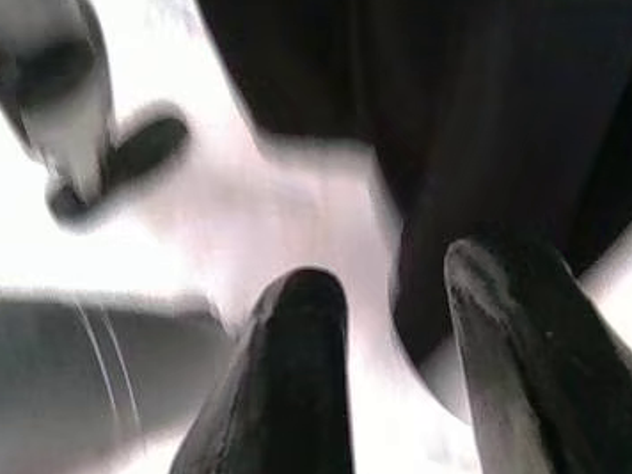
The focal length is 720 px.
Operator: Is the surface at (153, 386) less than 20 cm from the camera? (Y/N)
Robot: N.
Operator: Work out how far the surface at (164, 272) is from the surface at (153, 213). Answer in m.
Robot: Around 0.069 m.
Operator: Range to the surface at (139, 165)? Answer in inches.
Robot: Around 32.1 in.
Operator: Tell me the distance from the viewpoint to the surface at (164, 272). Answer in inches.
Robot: Around 31.9 in.
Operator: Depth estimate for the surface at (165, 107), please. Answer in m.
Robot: Around 0.841 m.
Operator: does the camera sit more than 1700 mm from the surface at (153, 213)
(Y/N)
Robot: N.
